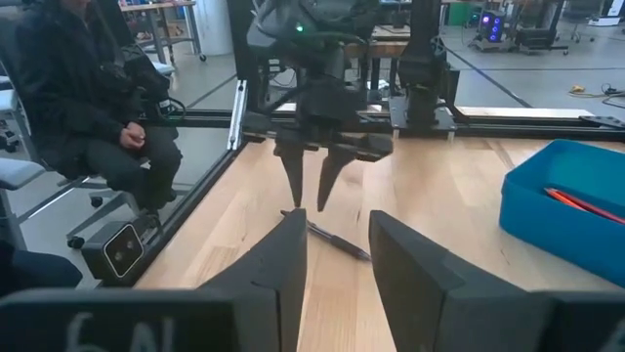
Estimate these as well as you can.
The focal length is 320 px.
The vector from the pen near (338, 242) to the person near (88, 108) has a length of 1383 millimetres.
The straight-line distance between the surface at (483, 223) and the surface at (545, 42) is 5807 millimetres.
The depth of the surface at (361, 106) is 340 millimetres.
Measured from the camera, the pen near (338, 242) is 376 millimetres away.
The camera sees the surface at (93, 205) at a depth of 1935 millimetres.
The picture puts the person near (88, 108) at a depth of 1304 millimetres.
